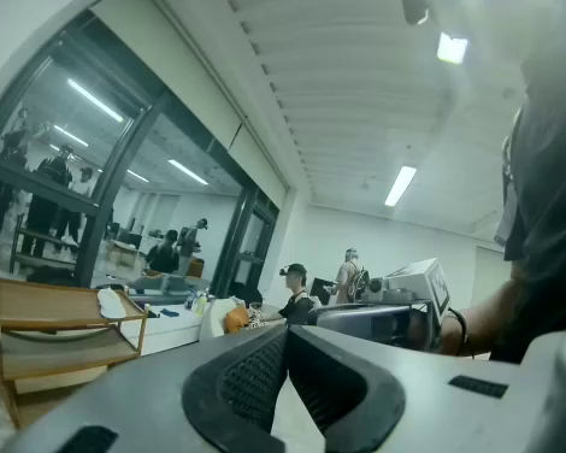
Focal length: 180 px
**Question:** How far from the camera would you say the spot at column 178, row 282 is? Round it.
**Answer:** About 1.97 metres.

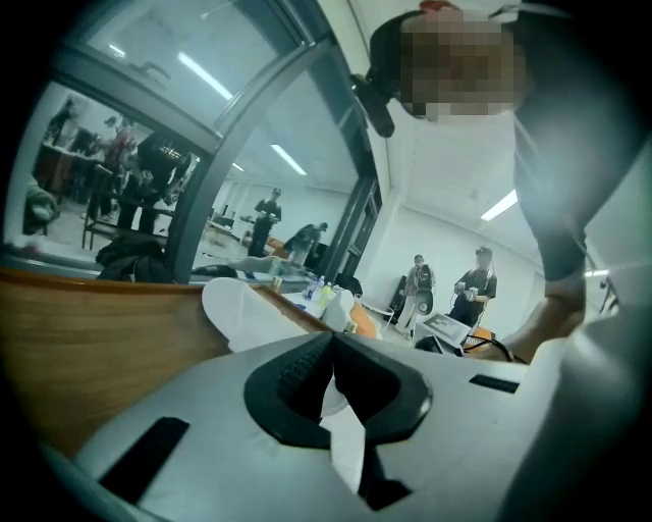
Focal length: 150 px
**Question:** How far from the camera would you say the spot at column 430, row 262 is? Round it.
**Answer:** About 3.17 metres.

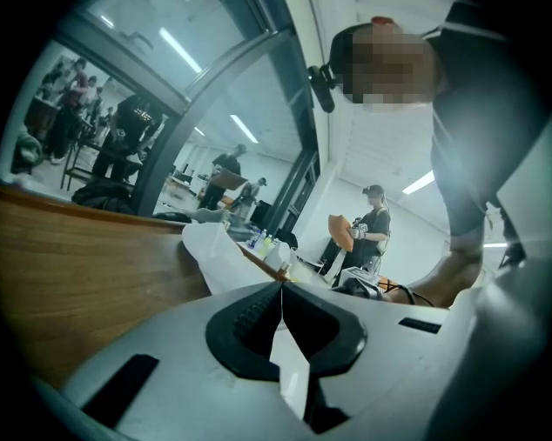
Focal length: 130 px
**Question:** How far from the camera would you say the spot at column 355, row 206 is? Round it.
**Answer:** About 3.35 metres.

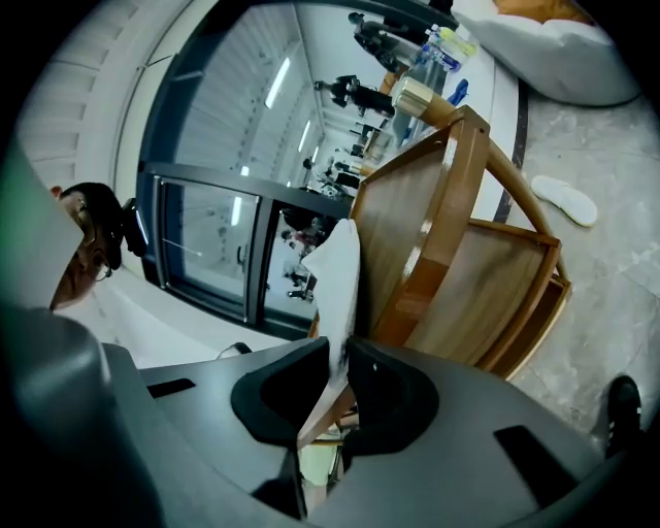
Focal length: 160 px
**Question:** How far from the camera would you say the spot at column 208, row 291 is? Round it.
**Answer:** About 1.00 metres.

